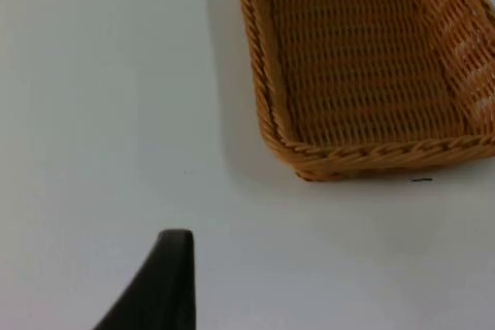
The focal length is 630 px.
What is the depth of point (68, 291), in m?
0.414
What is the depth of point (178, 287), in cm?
10.1
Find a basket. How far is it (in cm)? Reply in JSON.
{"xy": [393, 154], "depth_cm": 39.9}
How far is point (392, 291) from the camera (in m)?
0.404
